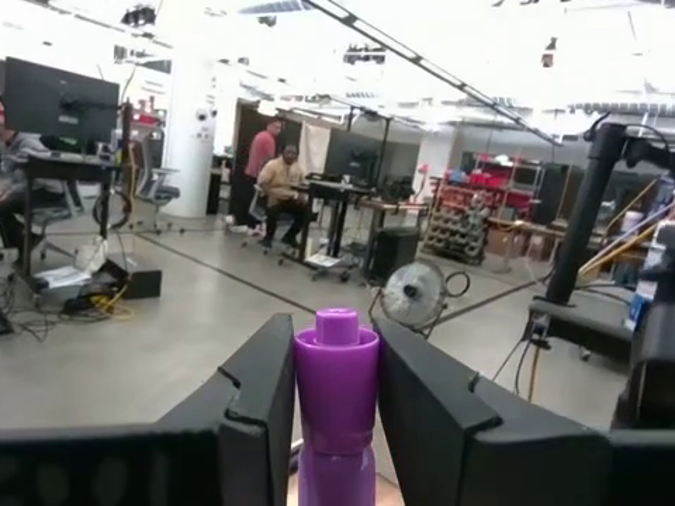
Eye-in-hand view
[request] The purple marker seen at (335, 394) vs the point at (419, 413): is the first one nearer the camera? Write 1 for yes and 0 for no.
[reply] 0
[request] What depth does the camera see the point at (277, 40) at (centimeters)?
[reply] 611.7 centimeters
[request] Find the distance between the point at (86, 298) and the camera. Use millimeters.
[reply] 2987 millimeters
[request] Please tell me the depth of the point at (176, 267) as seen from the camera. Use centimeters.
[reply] 415.0 centimeters
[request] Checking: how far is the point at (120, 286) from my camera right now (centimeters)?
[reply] 316.4 centimeters
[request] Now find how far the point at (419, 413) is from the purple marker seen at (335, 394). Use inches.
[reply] 1.0 inches
